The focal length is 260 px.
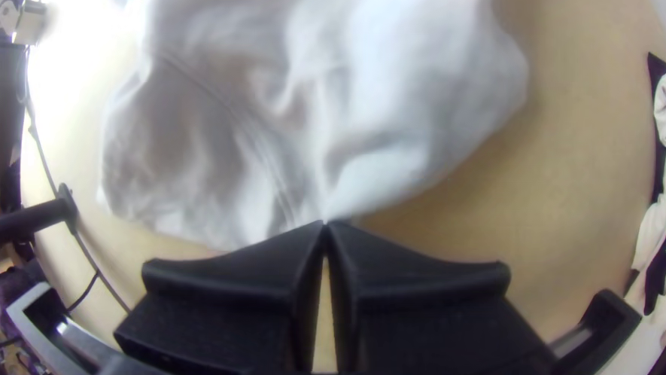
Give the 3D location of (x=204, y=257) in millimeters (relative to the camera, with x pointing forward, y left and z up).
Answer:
(153, 85, -48)

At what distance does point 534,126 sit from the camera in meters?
0.115

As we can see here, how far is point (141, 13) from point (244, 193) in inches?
5.80

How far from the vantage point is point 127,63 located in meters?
0.131

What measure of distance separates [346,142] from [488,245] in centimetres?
10.7

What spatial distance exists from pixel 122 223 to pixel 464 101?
0.855 feet

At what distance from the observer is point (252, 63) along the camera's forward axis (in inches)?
4.68

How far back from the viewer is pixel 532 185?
124mm

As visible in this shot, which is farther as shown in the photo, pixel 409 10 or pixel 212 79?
pixel 212 79

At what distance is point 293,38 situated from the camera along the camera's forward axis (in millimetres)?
116

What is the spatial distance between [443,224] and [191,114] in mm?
156

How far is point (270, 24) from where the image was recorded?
4.50 inches

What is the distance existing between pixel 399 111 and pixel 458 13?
0.063m

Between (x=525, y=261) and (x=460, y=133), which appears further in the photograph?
(x=525, y=261)

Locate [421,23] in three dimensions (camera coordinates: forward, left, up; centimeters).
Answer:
(10.3, -4.4, 7.9)

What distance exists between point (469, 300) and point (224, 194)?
5.29 inches

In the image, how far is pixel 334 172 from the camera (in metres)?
0.128

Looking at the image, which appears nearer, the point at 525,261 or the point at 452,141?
the point at 452,141

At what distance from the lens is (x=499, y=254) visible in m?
0.136

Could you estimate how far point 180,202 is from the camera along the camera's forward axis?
5.67 inches

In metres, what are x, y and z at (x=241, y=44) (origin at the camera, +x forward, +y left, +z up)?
(0.116, 0.049, 0.075)
